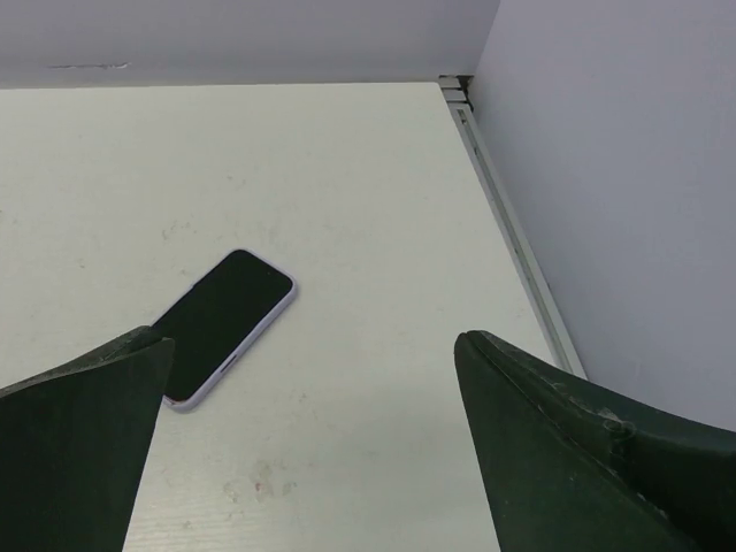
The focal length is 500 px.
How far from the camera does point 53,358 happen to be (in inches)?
14.99

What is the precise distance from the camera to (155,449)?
1.166 feet

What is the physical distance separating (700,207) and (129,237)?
1.532 ft

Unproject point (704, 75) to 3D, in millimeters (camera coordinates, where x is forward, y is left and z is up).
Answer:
(355, -225, 135)

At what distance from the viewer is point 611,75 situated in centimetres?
44.0

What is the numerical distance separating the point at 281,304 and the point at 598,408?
1.184ft

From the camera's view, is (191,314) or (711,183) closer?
(711,183)

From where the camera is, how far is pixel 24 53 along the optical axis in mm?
576

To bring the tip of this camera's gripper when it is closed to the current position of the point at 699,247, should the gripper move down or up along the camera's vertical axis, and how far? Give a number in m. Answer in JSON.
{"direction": "up", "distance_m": 0.037}

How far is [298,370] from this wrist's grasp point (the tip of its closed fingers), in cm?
27.1

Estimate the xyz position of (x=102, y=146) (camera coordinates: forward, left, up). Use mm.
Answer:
(524, 293, 143)

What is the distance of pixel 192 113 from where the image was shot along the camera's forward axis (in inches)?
22.68

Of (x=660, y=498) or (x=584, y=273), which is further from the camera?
(x=584, y=273)

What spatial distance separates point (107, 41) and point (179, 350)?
1.432 feet

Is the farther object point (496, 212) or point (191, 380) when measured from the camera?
point (496, 212)

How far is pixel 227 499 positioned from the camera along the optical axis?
1.128ft

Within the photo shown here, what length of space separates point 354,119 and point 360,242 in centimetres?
19.2

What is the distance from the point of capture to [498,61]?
63.0 cm

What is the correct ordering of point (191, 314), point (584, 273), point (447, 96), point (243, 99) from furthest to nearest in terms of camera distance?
point (447, 96) > point (243, 99) > point (584, 273) > point (191, 314)

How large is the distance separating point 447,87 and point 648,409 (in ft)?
2.156

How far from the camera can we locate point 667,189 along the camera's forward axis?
1.272 feet

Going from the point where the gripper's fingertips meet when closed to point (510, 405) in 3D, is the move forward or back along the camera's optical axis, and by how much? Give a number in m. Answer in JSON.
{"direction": "back", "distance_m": 0.035}

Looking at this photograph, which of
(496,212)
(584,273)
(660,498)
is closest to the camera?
(660,498)

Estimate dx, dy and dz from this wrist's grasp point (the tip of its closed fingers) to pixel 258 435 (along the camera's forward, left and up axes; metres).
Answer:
(0.225, 0.067, -0.103)

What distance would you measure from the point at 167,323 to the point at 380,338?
0.181 m

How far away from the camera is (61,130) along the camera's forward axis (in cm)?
53.0

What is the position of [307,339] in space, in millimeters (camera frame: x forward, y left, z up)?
(426, 53, -55)
